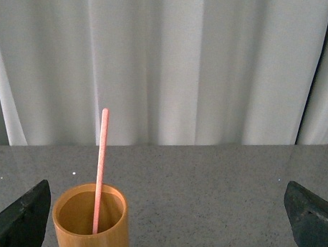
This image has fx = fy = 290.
> distance camera point column 304, row 129
In m, please. Round it. Digits only.
0.66
> Estimate how far from the lens the holder located at column 91, row 242 is. In m, please. Round it. Digits only.
0.27
> depth from camera for point column 235, row 126
In m, please. Round it. Digits only.
0.66
> Estimate the real-world distance between point column 271, row 58 and the holder located at column 91, row 242. In m, please. Round it. Digits only.
0.47
